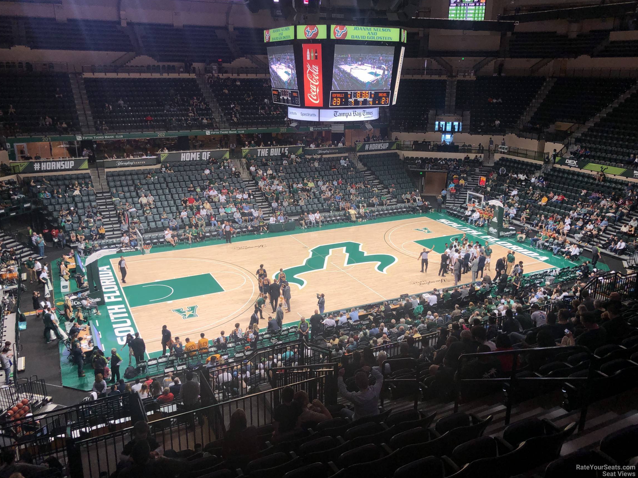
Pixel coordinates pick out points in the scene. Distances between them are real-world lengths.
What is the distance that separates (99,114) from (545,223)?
92.8ft

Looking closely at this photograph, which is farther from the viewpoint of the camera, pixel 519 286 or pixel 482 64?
pixel 482 64

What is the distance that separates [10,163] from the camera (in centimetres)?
2743

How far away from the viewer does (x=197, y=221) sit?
28.7 metres

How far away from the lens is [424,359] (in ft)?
31.3

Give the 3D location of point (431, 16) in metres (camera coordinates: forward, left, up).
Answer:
(40.37, -8.93, 17.73)

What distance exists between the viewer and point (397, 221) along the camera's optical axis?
1289 inches

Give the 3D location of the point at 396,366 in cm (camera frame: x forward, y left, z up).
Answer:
(952, -146, -240)

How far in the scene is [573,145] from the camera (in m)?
32.9

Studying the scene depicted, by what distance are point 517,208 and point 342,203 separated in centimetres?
1101

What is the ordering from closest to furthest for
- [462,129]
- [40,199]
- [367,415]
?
[367,415] < [40,199] < [462,129]

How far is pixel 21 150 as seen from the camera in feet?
96.5

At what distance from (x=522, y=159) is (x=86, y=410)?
3245cm

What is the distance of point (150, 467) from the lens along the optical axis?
517 cm

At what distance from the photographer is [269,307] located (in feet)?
66.5

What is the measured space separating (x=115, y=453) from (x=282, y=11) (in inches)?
754

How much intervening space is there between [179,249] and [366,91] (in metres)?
12.6

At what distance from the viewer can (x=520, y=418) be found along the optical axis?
628 centimetres

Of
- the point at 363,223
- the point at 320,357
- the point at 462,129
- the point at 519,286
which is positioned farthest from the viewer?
the point at 462,129

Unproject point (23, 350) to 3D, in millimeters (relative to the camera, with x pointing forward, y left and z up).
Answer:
(16082, 9344, -3548)

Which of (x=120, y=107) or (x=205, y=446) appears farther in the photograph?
(x=120, y=107)

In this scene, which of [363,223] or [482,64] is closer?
[363,223]

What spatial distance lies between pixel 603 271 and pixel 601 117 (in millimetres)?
16727
